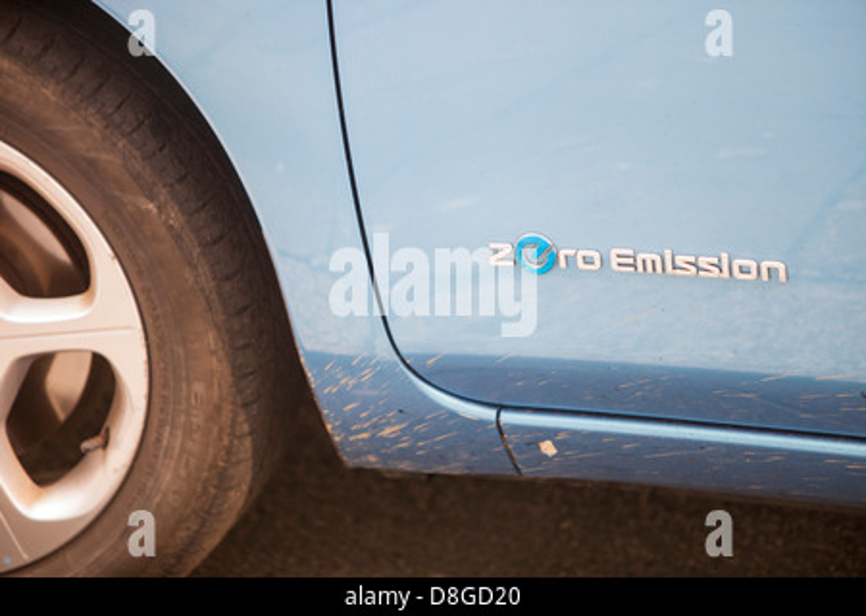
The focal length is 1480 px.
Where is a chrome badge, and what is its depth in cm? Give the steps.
Location: (632, 260)
Edge pixels: (493, 253), (786, 272)
Apparent size = √((786 - 493)² + (272 - 253)²) = 294 px
Real size ≈ 27.5 cm
Distance = focal length · real size / apparent size = 1480 · 27.5 / 294 = 138.4 cm
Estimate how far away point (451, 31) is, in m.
1.367
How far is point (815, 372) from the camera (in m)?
1.390
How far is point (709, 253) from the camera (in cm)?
137.5
